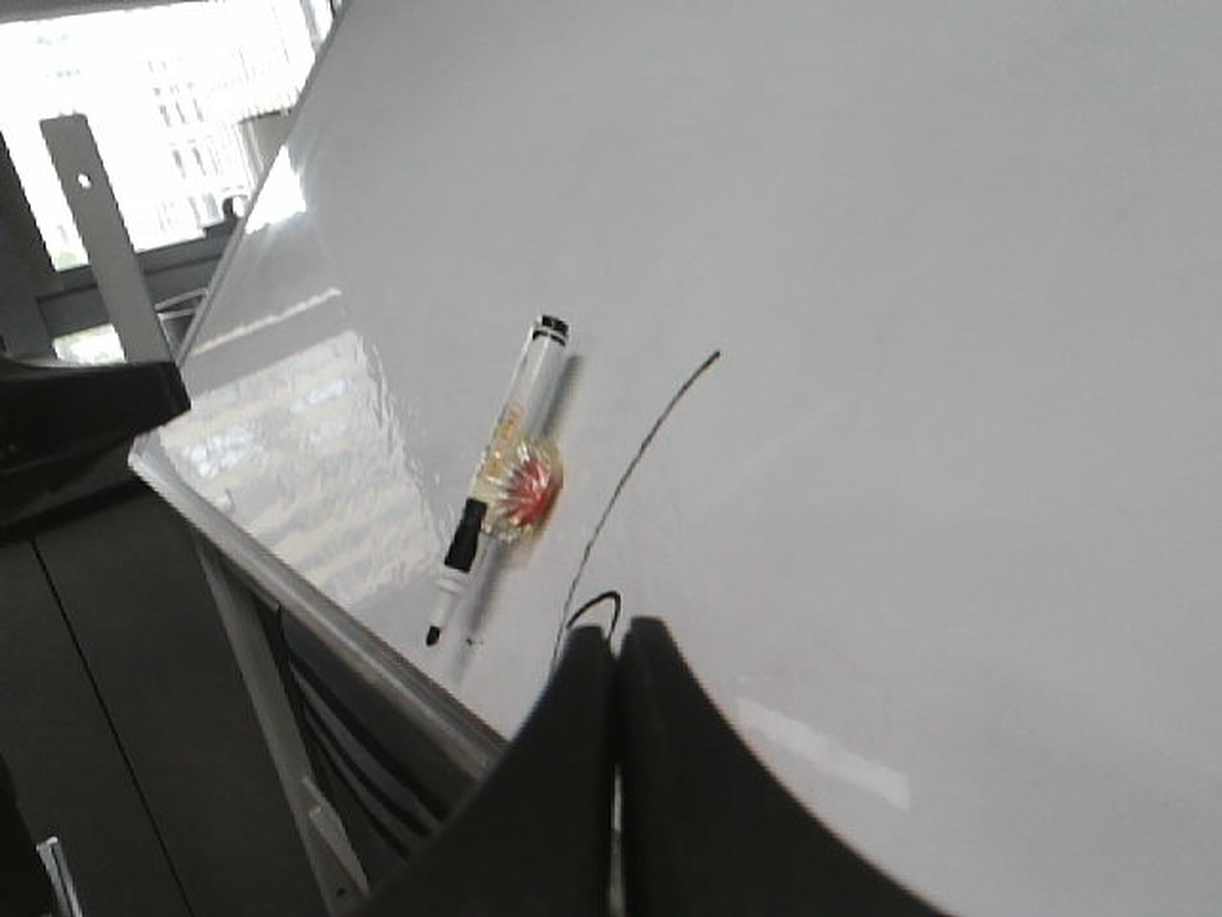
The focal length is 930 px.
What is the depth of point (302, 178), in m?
0.789
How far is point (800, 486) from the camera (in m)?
0.300
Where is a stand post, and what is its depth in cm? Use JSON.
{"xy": [115, 247], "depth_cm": 74.6}
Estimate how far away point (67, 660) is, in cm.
101.3
